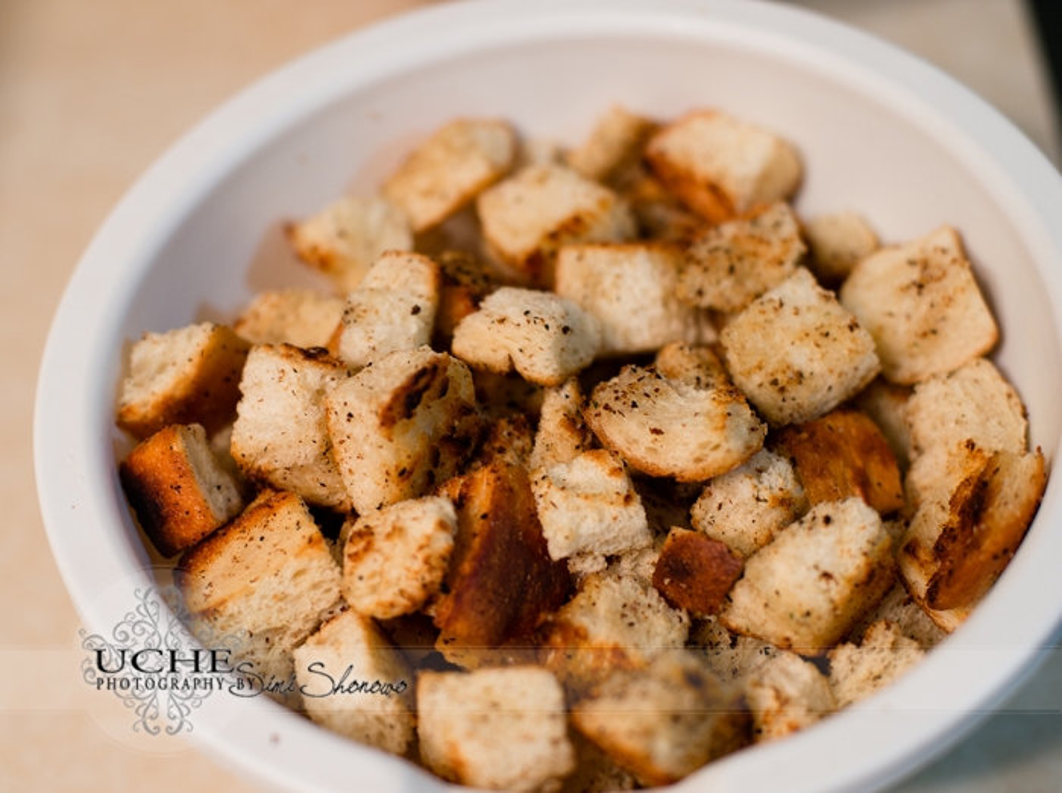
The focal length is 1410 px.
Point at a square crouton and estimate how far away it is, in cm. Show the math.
Pixel: (261, 586)
Edge pixels: (248, 670), (276, 493)
Size in pixels = √((276 − 248)² + (670 − 493)²) = 179 px
Real size ≈ 2.4 cm
Distance = focal length × real size ÷ size in pixels = 1410 × 2.4 ÷ 179 = 18.9 cm
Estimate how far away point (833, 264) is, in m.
0.225
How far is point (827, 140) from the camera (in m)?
0.231
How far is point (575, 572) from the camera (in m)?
0.189
